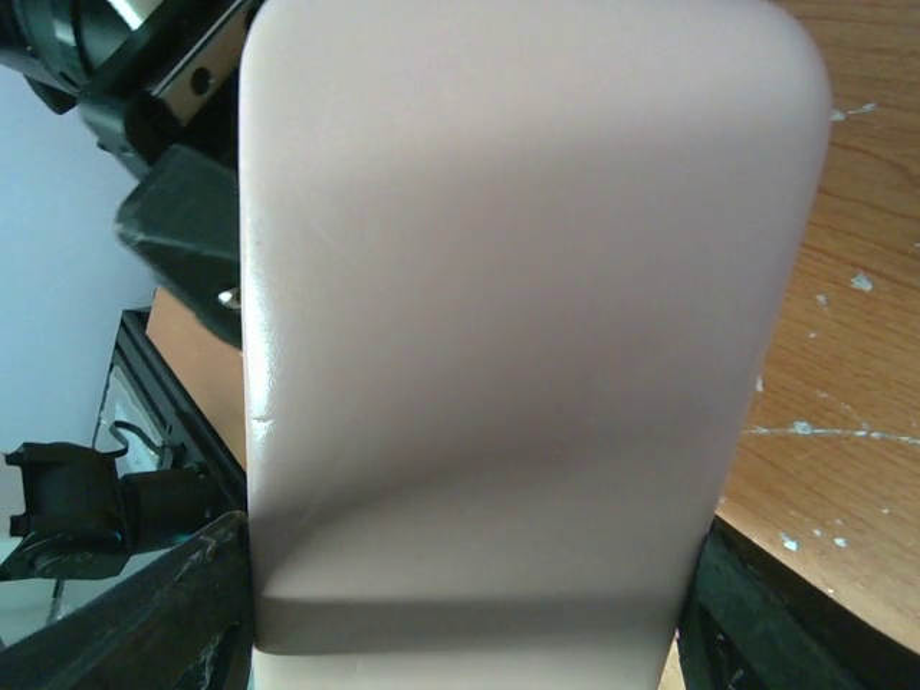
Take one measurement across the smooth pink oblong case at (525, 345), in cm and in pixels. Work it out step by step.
True span ≈ 6.8 cm
Edges: (243, 345), (766, 345)
Span in the image = 766 - 243 = 523 px
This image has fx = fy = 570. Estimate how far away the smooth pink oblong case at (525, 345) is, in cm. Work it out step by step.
Distance from the camera = focal length · true span / span in the image = 570 · 6.8 / 523 = 7.4 cm
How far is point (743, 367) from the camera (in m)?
0.073
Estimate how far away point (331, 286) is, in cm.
6.9
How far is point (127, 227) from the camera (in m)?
0.099
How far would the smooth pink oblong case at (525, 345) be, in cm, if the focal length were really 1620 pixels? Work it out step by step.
Distance from the camera = focal length · true span / span in the image = 1620 · 6.8 / 523 = 21.1 cm
